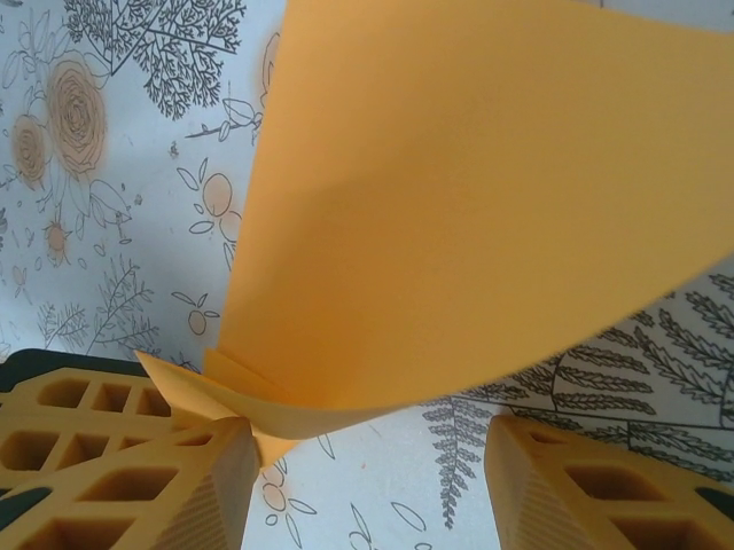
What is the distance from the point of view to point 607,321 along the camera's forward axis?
0.077 metres

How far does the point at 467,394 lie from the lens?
9.6 centimetres

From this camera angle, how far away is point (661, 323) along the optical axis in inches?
2.91

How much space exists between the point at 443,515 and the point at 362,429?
0.088ft

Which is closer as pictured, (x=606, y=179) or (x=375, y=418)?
(x=606, y=179)

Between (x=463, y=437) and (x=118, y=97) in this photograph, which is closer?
(x=463, y=437)

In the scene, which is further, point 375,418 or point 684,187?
point 375,418

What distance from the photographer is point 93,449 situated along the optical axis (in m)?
0.109

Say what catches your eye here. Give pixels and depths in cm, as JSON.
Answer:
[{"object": "paper", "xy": [482, 206], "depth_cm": 8.2}]

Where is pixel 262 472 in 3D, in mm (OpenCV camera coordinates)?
(-33, 61, 138)

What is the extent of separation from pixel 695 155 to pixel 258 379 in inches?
4.24

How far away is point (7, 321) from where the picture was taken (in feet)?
0.756

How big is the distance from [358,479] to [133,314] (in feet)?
0.332

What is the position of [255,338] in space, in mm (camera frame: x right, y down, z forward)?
(-31, 18, 123)

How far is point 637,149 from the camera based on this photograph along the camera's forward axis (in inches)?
2.70

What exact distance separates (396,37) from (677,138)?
5.2 centimetres

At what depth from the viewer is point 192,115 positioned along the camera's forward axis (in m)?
0.126

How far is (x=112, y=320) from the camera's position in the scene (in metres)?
0.171
